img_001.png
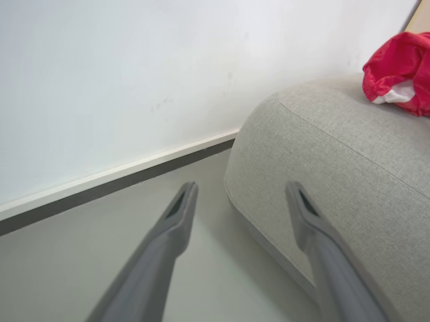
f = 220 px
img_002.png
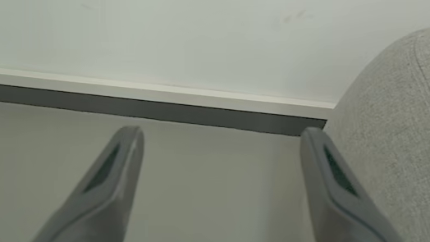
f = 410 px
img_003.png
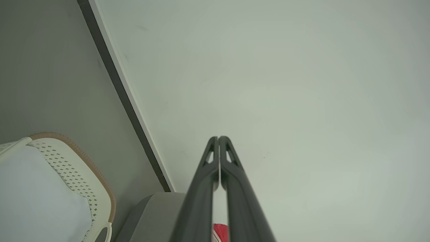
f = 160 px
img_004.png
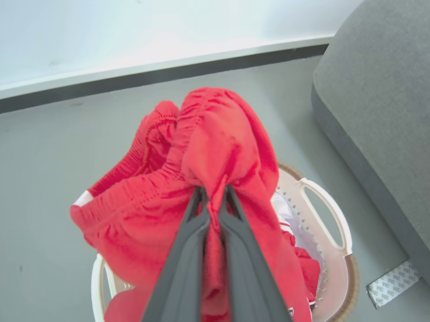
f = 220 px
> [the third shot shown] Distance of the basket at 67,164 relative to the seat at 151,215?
Roughly 36 cm.
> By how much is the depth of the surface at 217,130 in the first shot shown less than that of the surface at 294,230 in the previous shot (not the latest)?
46 cm.
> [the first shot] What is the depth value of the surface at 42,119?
Roughly 38 cm.
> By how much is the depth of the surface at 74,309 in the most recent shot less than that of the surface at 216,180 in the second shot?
26 cm.
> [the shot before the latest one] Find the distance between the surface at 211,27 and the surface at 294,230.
Roughly 135 cm.
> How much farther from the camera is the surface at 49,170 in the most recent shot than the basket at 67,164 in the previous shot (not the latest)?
7 cm.
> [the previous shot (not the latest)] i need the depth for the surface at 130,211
Roughly 72 cm.
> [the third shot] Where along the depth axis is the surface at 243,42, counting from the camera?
Roughly 55 cm.
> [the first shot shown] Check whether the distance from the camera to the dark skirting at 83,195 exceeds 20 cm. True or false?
True.
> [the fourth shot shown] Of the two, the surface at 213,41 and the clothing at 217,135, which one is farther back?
The surface at 213,41.
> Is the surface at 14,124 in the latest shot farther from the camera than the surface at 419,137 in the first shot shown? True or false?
True.
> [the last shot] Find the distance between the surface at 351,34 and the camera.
Roughly 39 cm.
